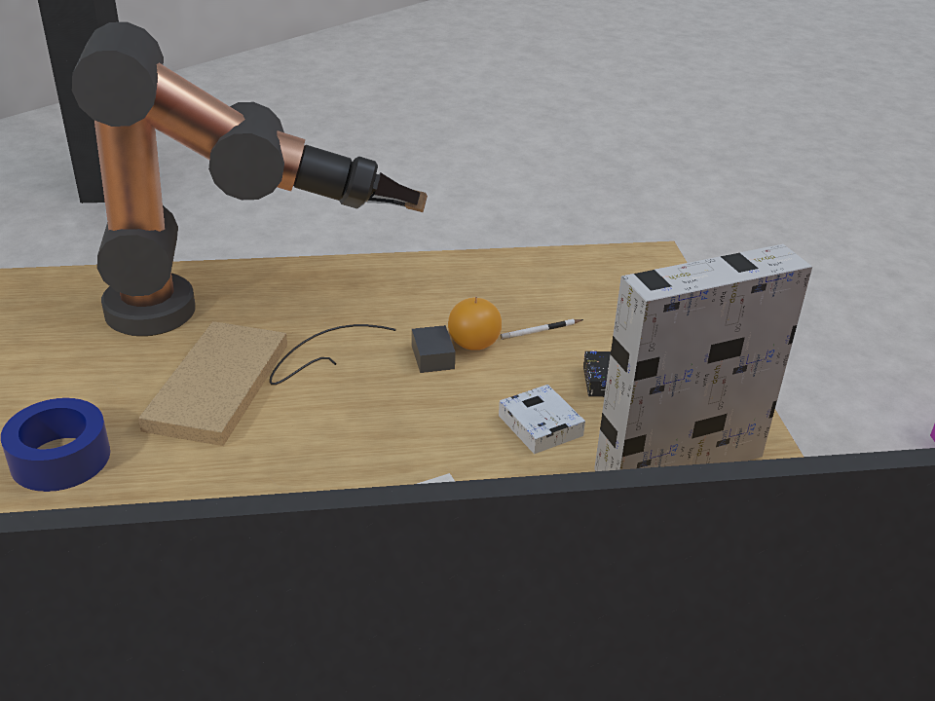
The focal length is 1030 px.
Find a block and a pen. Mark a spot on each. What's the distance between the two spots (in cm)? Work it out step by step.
Block: pixel (432, 349), depth ≈ 139.6 cm
Pen: pixel (539, 328), depth ≈ 148.3 cm
Offset across the image ≈ 15.4 cm
Depth offset = 148.3 - 139.6 = 8.7 cm
Distance = sqrt(offset across the image^2 + depth offset^2) = sqrt(15.4^2 + 8.7^2) = 17.7 cm
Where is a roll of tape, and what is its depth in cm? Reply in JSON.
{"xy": [49, 428], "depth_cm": 125.2}
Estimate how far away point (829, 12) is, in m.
4.902
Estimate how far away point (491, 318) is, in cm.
141.0
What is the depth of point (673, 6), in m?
4.900
